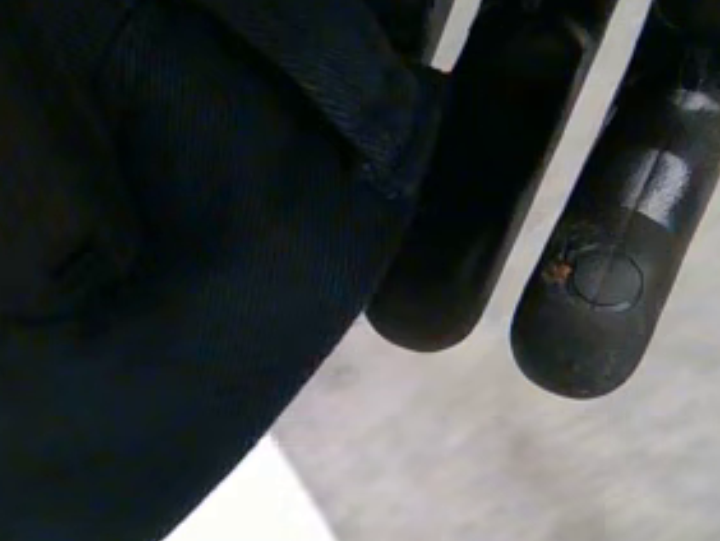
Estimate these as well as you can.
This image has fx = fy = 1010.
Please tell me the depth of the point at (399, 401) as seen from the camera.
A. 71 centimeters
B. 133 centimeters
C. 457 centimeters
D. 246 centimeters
A.
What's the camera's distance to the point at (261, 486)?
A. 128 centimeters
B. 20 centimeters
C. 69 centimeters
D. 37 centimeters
C.
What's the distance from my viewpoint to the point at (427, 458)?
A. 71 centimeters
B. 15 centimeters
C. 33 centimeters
A.
